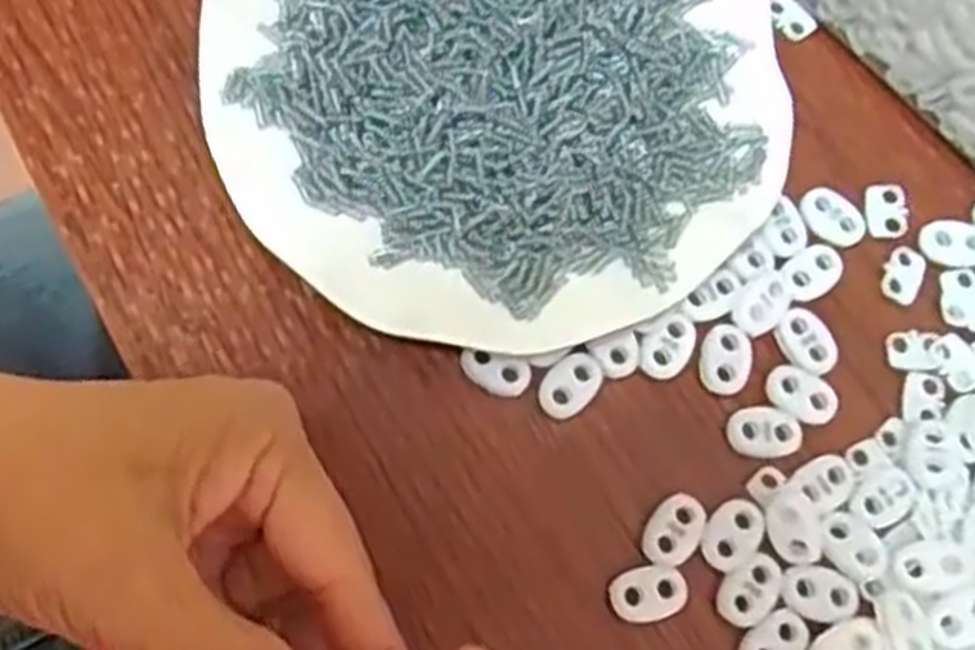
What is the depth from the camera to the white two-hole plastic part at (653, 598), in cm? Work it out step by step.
Opposite edges: (607, 594), (688, 594)
Real span parallel to the image plane ≈ 2.4 cm
Span in pixels = 688 - 607 = 81 px
Focal length ≈ 1080 px
Depth = focal length * real span / span in pixels = 1080 * 2.4 / 81 = 32.0 cm
